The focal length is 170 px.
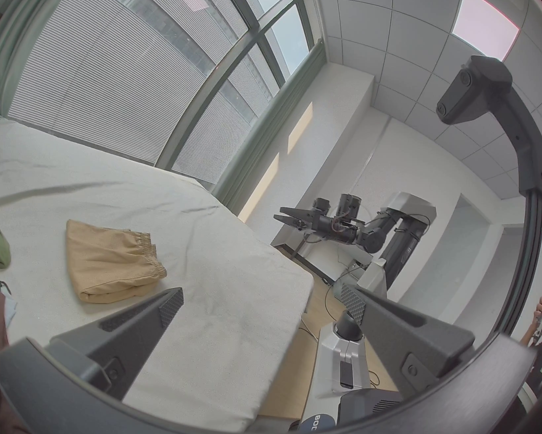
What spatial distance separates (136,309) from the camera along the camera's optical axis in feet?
0.185

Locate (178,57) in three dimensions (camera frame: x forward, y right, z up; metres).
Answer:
(0.868, -0.694, 1.223)

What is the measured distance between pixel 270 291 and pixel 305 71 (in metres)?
2.597

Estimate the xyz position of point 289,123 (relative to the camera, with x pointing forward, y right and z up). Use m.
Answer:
(2.204, 0.272, 1.317)

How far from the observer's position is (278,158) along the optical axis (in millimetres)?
2245

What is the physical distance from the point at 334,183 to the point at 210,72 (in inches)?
90.68

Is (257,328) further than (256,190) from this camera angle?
No

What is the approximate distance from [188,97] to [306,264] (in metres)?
2.729

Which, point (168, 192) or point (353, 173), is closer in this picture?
point (168, 192)

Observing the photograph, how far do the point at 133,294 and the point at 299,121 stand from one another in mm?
2505

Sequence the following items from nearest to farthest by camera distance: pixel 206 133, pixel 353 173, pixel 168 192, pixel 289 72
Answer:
pixel 168 192 → pixel 206 133 → pixel 289 72 → pixel 353 173

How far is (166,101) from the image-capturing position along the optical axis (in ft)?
3.436

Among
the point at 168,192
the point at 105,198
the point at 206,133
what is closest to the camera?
the point at 105,198

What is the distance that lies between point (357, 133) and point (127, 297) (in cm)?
334.5

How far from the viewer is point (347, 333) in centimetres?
40.5

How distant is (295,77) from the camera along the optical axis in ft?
5.873

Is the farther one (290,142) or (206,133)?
(290,142)

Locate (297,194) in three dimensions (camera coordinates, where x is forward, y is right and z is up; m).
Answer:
(2.163, 0.335, 0.285)

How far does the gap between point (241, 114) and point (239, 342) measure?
1.962 metres

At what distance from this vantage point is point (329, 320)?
1.650 metres

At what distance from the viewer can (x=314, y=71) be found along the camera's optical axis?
1983mm

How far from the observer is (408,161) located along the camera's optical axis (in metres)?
2.300

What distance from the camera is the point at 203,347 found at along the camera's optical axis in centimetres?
32.7
